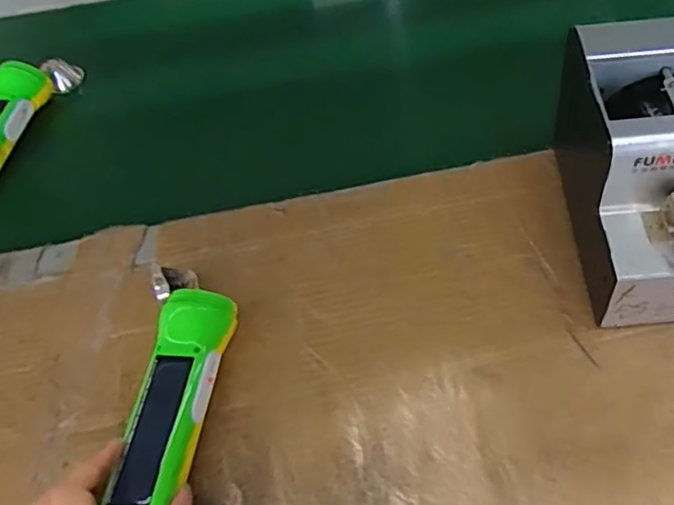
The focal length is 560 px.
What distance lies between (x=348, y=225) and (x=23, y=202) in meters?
0.360

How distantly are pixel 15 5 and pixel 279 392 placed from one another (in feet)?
2.316

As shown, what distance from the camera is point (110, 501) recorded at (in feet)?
1.300

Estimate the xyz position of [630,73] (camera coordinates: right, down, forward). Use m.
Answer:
(0.212, -0.129, 0.366)

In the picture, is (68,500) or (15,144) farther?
(15,144)

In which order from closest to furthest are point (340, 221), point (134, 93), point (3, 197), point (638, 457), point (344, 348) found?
1. point (638, 457)
2. point (344, 348)
3. point (340, 221)
4. point (3, 197)
5. point (134, 93)

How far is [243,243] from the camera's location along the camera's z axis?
51.8 centimetres

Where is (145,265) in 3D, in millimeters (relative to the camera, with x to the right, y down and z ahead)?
(-159, 8, 533)

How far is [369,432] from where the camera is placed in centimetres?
40.7

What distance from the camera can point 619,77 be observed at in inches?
14.55

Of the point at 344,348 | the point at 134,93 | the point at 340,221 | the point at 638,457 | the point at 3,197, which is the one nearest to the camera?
the point at 638,457

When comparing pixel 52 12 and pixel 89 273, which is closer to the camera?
pixel 89 273

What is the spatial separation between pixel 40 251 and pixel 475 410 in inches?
15.88

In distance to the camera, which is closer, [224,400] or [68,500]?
[68,500]

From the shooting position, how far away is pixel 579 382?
1.271ft

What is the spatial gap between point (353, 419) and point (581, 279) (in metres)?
0.203

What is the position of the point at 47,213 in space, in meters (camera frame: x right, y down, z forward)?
(-0.298, -0.047, 0.669)

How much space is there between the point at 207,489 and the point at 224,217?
0.742ft

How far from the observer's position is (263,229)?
0.519 meters

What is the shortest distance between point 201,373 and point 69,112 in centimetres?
40.4

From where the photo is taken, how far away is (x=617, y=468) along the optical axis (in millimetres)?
359

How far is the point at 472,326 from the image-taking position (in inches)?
16.73

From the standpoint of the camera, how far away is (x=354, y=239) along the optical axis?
0.489m
